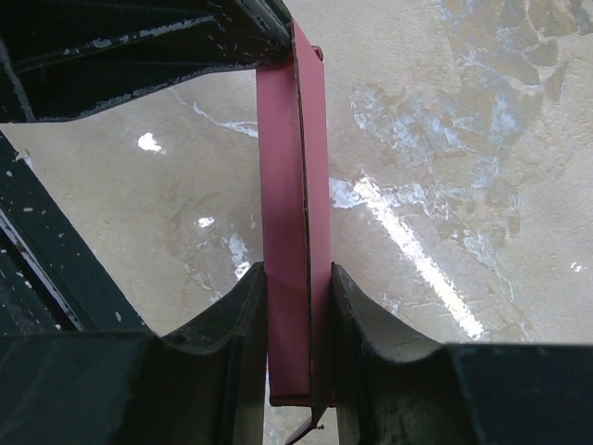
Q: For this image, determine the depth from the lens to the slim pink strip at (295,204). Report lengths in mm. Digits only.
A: 129
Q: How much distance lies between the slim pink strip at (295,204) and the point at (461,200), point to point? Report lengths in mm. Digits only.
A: 123
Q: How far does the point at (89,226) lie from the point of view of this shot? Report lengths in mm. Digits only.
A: 220
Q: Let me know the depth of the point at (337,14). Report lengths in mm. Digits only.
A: 214
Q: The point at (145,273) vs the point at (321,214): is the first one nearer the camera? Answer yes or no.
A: no
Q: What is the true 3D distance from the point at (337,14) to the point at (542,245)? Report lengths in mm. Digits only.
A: 179
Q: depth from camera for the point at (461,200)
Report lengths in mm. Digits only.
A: 209
